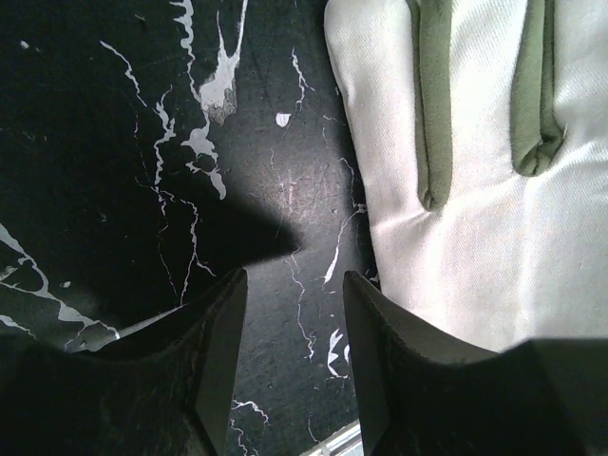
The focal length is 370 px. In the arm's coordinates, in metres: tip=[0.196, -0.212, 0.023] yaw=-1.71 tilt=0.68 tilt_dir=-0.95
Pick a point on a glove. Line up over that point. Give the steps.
Glove: at (475, 190)
Where the gripper would land: (279, 264)
Gap right in the image ≈ 0.097 m
Gap up in the image ≈ 0.023 m
Image right, in the arm's axes = (cos(yaw), sin(yaw)) = (cos(-1.71), sin(-1.71)) = (-0.139, -0.990)
Image up, in the arm's axes = (-sin(yaw), cos(yaw)) = (0.990, -0.139)
Move = gap right × image right + gap up × image up = 0.097 × (-0.139, -0.990) + 0.023 × (0.990, -0.139) = (0.009, -0.099) m
Target = tip + move = (0.196, -0.212) + (0.009, -0.099) = (0.205, -0.311) m
Length of the move = √(0.009² + (-0.099)²) = 0.099 m
Lined up already (within 0.02 m)? 0.099 ≥ 0.02, so no
